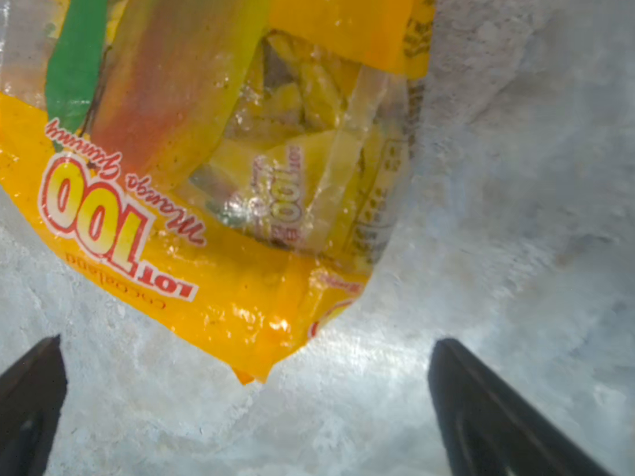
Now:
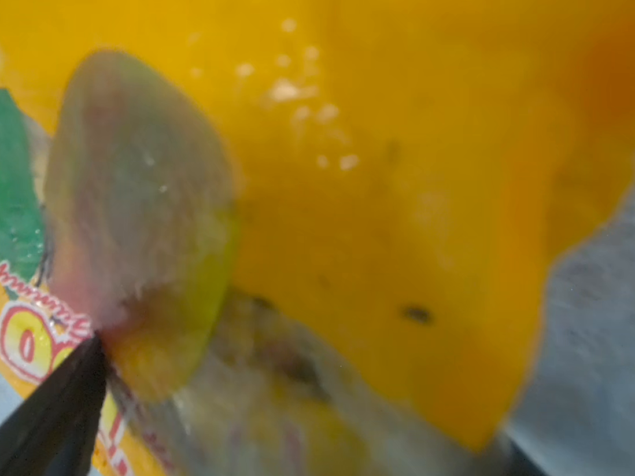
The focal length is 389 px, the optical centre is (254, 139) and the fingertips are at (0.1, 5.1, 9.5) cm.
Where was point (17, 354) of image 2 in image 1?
[54, 205]
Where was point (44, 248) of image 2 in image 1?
[94, 97]
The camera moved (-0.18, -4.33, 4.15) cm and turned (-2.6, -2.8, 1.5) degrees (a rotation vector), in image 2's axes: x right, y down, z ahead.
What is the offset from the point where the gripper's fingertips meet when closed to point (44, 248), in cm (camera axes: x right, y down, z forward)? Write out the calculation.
Same point in image 1: (94, 97)
Lens distortion: small
Corrected for the turn = (94, 97) rotated by (2.6, 2.8, -1.5) degrees = (114, 84)
Disparity in y = 84 - 248 = -164 px
Pixels from centre = 84 - 139 = -55 px
Depth = (focal length × move down - pixels from centre × move ahead) / disparity = (389 × (-4.33) - (-55) × 4.15) / (-164) = (-1684.37 - (-228.25)) / (-164) = -1456.12 / (-164) = 8.9 cm
Right of the camera ≈ -4.7 cm
Down from the camera ≈ 2.3 cm
From the fingertips = (right, down, depth) - fingertips = (-4.7, 2.3, 8.9) - (0.1, 5.1, 9.5) = (-4.8, -2.8, -0.6) cm
Would closing now pinch that exact spot? no
